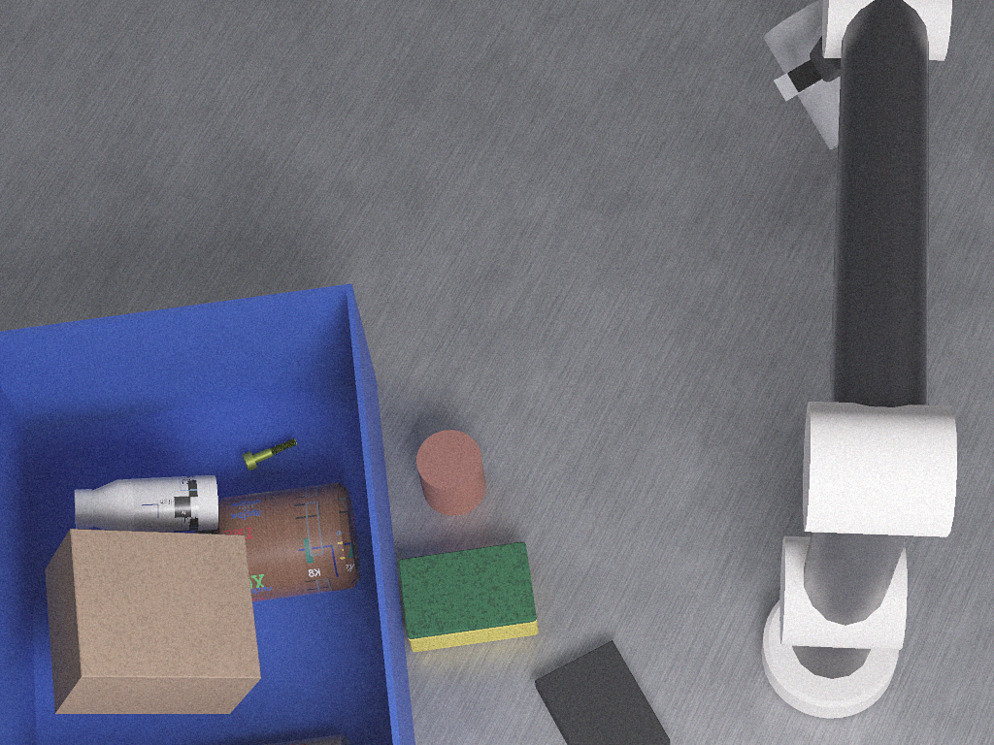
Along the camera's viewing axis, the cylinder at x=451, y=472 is 1.78m out.
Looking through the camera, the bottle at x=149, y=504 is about 1.70m away.
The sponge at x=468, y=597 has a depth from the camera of 1.76m.
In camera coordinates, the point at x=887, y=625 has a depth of 1.59m.
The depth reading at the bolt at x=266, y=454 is 1.85m.
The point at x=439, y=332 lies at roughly 1.90m from the camera.
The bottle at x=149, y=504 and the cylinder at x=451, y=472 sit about 0.24m from each other.
